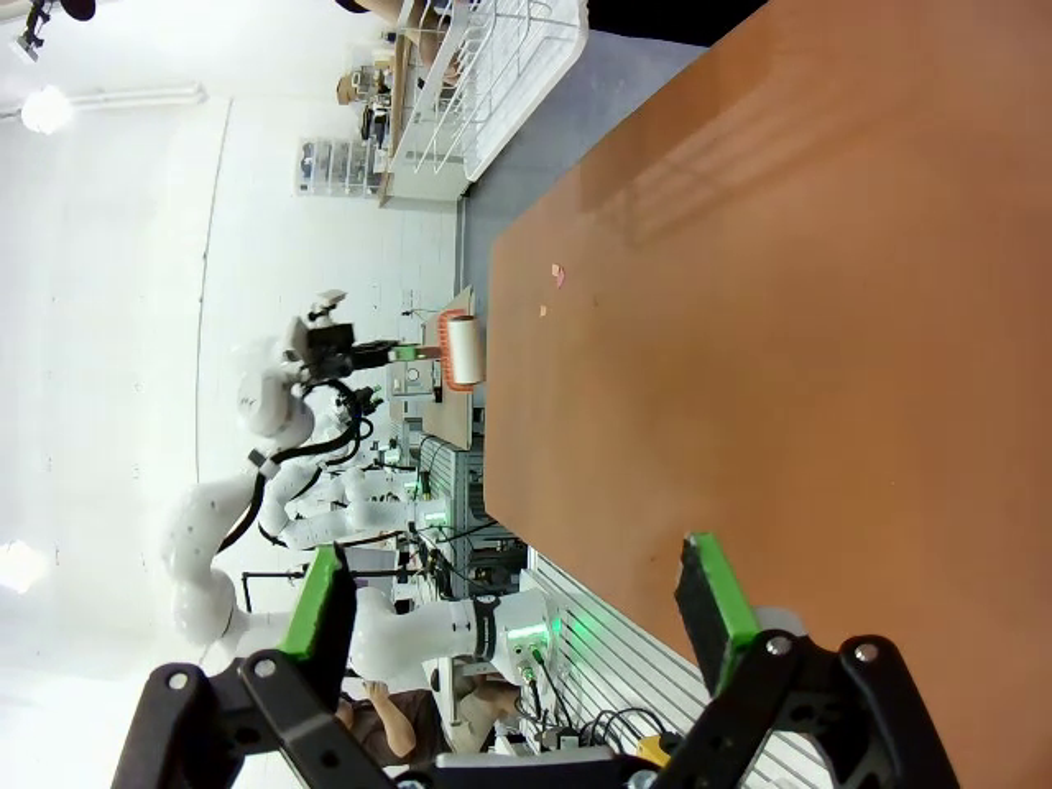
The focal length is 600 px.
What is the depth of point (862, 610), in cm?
34.8
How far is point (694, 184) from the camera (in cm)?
57.8
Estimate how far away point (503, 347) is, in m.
1.36
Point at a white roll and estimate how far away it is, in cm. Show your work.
Position in the image: (466, 346)
Endpoints: (461, 316), (470, 383)
Span in pixels = sqrt((470 - 461)**2 + (383 - 316)**2) = 68 px
Physical span ~ 10.7 cm
Distance = focal length * physical span / span in pixels = 600 * 10.7 / 68 = 94.4 cm
